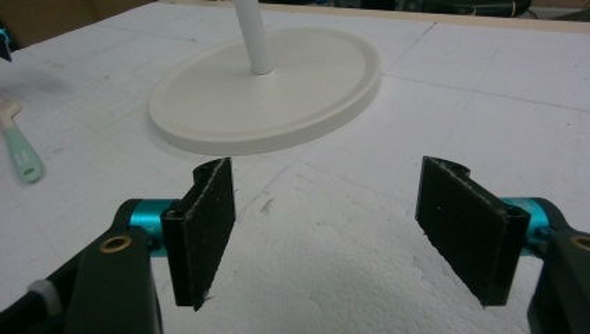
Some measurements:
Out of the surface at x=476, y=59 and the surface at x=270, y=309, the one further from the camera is the surface at x=476, y=59.
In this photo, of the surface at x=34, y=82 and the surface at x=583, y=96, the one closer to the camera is the surface at x=583, y=96.
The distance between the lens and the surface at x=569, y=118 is 7.2 inches.
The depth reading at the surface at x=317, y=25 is 14.7 inches.
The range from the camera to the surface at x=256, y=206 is 6.7 inches.
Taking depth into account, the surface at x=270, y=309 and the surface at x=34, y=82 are 17.4 inches apart.
